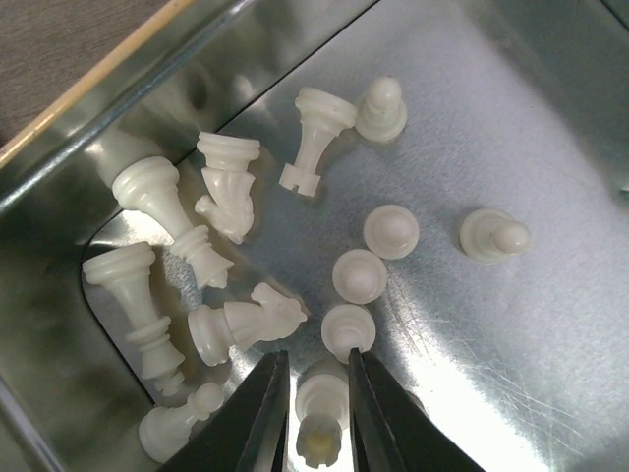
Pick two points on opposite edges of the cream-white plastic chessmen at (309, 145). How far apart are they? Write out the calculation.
Physical size: about 2.8 cm
Edge pixels: (290, 189), (332, 95)
Apparent size = sqrt((332 - 290)^2 + (189 - 95)^2) = 103 px
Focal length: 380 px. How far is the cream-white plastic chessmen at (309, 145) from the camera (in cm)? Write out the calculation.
Depth = focal length * physical size / apparent size = 380 * 2.8 / 103 = 10.3 cm
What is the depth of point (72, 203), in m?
0.100
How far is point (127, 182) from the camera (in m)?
0.105
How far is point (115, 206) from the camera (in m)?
0.120
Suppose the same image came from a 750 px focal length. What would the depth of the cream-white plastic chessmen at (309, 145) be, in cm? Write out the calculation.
Depth = focal length * physical size / apparent size = 750 * 2.8 / 103 = 20.4 cm
